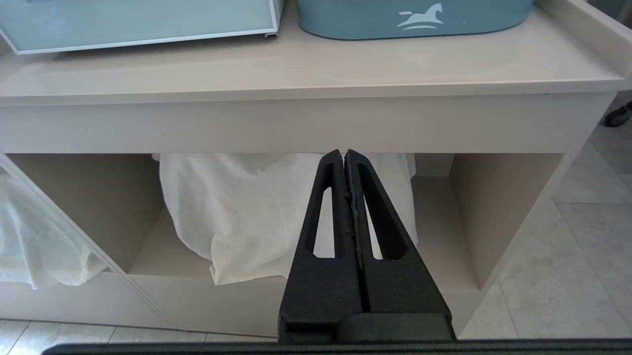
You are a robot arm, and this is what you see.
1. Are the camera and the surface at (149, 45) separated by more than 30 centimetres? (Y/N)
Y.
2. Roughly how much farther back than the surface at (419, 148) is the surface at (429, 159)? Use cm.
About 46.8 centimetres further away.
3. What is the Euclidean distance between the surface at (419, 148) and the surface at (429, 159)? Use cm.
Estimated: 50.2 centimetres.
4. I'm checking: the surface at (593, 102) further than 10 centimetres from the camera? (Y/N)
Y.
